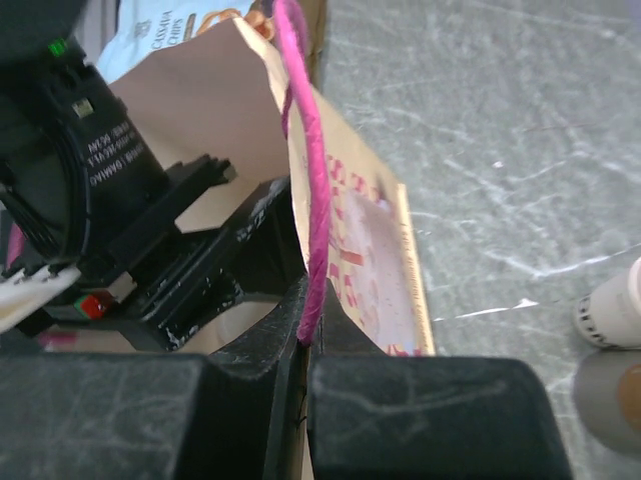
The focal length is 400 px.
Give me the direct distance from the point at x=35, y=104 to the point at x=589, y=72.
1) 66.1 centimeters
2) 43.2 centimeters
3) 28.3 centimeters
1

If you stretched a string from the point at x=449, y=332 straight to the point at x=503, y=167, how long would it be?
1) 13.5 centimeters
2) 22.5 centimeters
2

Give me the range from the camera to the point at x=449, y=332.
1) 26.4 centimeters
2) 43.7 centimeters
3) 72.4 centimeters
2

